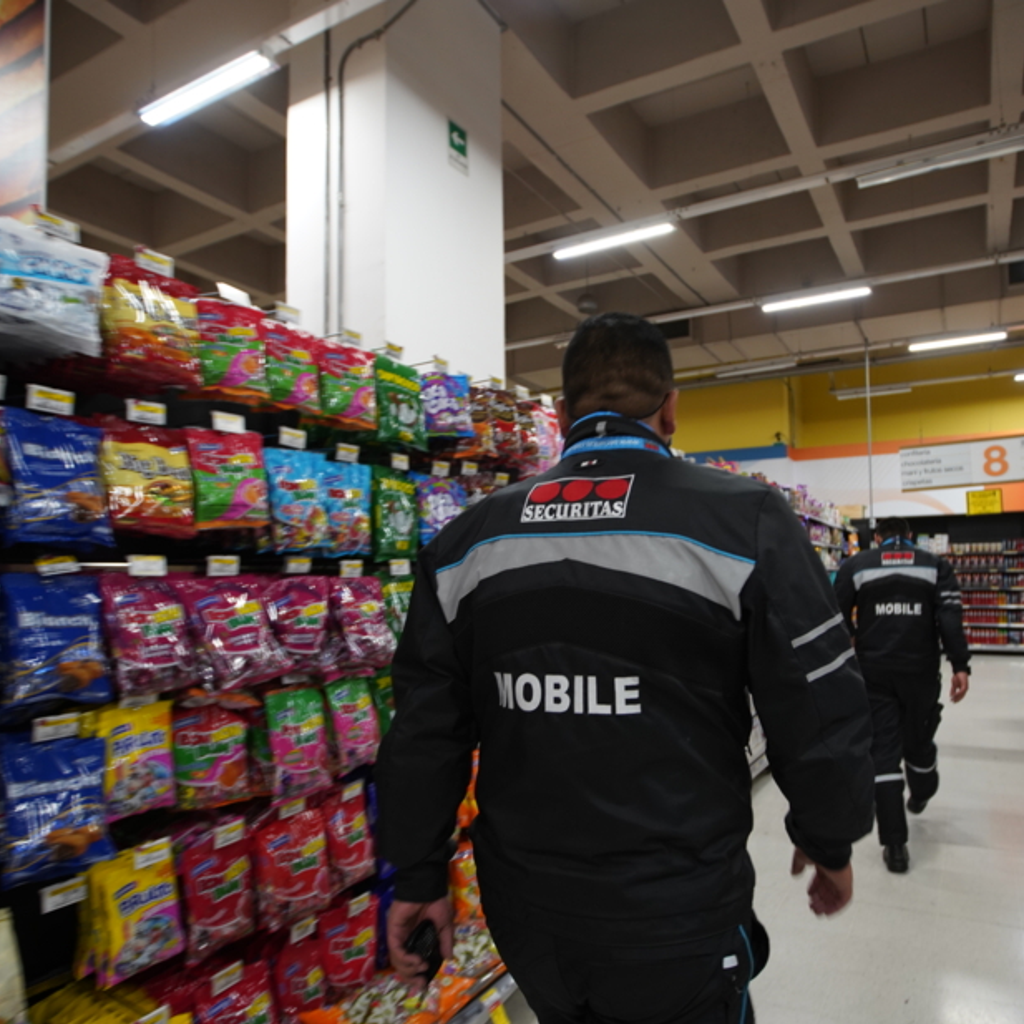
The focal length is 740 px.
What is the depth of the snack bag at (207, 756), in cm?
156.9
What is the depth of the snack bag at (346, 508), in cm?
190.8
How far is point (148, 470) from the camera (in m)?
1.454
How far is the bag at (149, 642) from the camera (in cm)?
145.5
